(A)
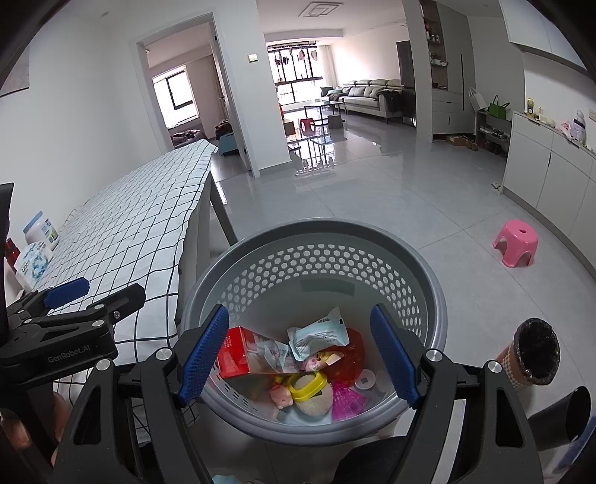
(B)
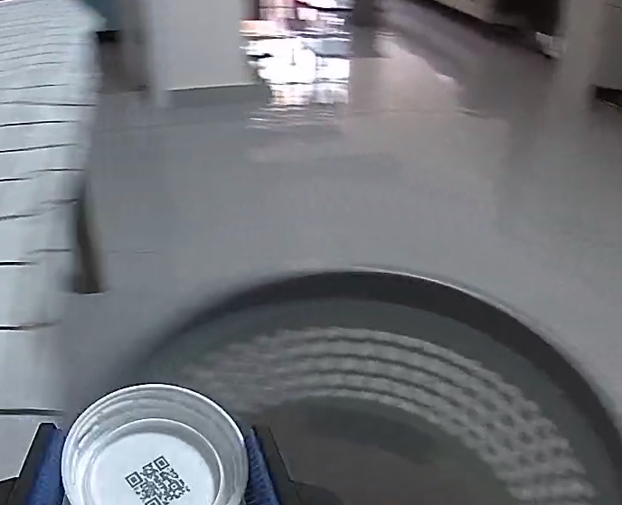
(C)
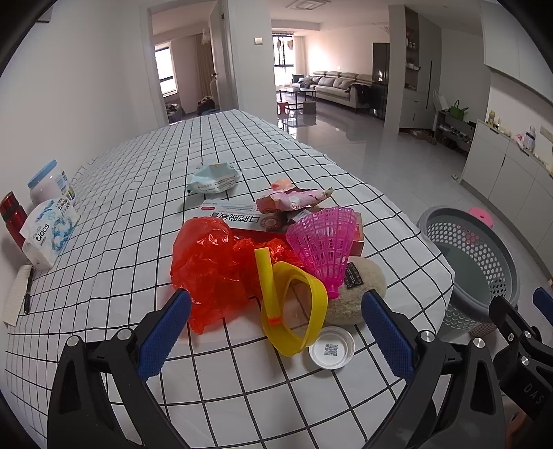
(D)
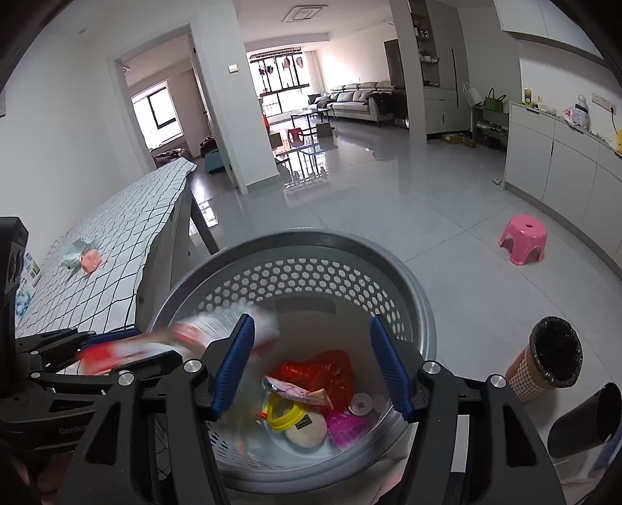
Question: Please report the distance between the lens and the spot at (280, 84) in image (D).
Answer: I'd estimate 508.6 centimeters.

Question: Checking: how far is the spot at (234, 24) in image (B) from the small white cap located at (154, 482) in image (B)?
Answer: Around 241.8 centimeters.

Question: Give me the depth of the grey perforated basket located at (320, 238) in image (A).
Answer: The grey perforated basket located at (320, 238) in image (A) sits about 31.4 centimeters away.

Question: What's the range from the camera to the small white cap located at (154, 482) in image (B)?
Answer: Around 11.3 centimeters.

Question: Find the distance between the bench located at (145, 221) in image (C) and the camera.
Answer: Somewhere near 31.6 centimeters.

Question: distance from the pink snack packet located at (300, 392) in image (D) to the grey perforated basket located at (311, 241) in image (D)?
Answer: 22.3 centimeters

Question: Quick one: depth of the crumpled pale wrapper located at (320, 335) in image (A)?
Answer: Around 34.4 centimeters.

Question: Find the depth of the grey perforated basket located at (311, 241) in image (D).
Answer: Roughly 27.6 centimeters.

